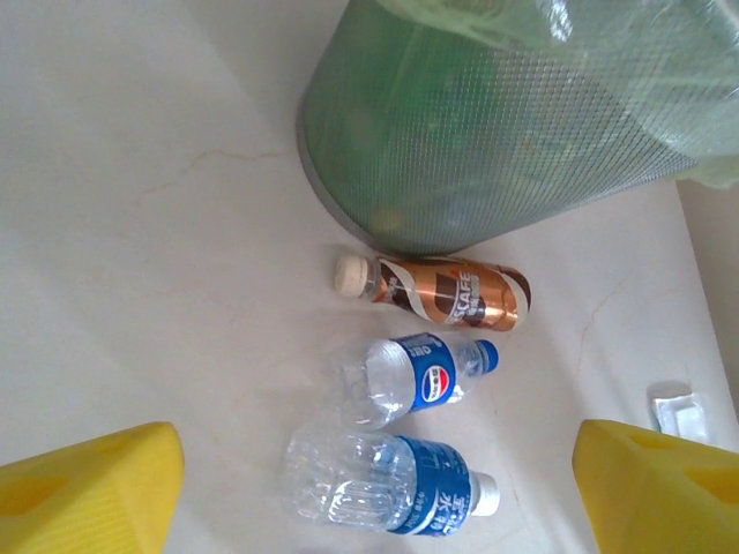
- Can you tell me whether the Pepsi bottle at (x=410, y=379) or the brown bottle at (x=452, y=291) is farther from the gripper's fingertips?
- the brown bottle
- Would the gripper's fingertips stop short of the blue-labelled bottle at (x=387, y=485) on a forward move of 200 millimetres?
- no
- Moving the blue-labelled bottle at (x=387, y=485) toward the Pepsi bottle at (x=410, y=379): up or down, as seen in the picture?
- up
